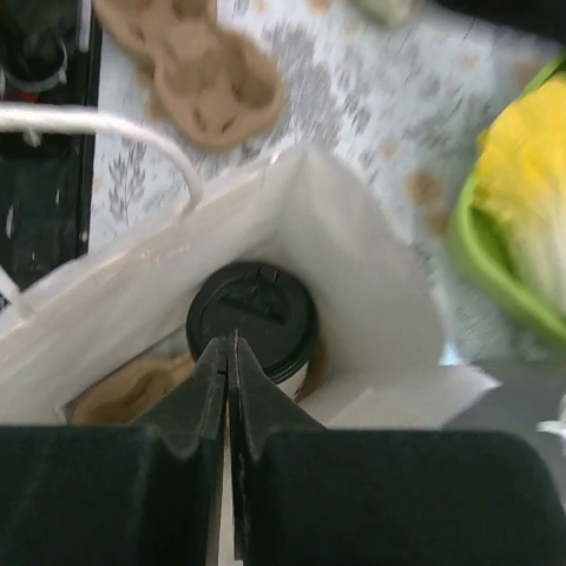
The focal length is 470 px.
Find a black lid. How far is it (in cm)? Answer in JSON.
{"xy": [254, 300], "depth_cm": 30.4}
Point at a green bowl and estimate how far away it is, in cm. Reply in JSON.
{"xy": [474, 242], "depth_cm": 37.9}
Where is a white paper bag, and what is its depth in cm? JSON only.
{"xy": [294, 209], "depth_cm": 24.0}
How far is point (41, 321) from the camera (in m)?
0.201
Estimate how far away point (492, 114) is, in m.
0.489
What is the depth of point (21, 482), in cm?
3.1
